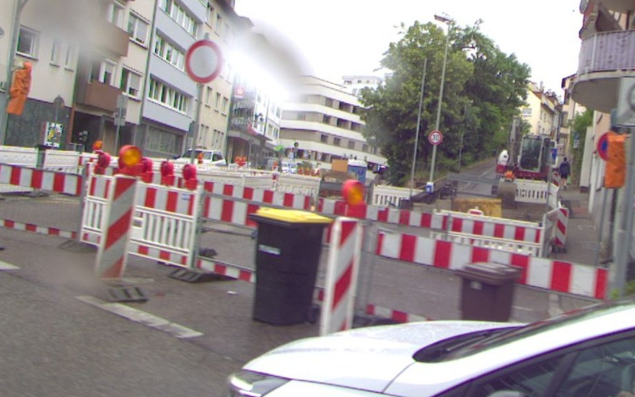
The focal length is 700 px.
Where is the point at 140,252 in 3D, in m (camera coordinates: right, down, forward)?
(-2.20, 0.66, 9.35)

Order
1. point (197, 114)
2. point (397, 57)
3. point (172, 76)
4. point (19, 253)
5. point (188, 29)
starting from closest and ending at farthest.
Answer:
point (19, 253)
point (397, 57)
point (172, 76)
point (188, 29)
point (197, 114)

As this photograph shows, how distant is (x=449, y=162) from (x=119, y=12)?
21017 mm

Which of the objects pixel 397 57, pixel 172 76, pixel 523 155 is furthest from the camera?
pixel 172 76

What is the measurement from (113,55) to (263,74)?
4431cm

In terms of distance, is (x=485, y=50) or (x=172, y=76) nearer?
(x=172, y=76)

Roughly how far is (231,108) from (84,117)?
2960 cm

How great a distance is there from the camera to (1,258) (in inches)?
361

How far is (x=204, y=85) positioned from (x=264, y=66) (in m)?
72.2

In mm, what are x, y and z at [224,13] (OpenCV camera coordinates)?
(-7462, -14843, 59573)

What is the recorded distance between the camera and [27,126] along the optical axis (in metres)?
32.8

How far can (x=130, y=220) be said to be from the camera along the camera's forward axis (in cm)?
748

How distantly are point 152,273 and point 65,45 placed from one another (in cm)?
2805

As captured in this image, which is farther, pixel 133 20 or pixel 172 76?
pixel 172 76

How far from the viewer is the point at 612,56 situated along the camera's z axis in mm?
14301

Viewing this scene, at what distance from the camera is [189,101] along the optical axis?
5273cm

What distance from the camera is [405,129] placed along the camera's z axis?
39147mm

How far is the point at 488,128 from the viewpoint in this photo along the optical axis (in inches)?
2092

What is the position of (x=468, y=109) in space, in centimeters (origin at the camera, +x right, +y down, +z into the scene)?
(888, -503, 3994)

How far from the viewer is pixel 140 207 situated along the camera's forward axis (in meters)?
9.25

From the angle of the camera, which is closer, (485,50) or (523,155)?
(523,155)

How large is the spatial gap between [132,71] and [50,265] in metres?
33.0

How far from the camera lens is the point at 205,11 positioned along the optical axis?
52.5m
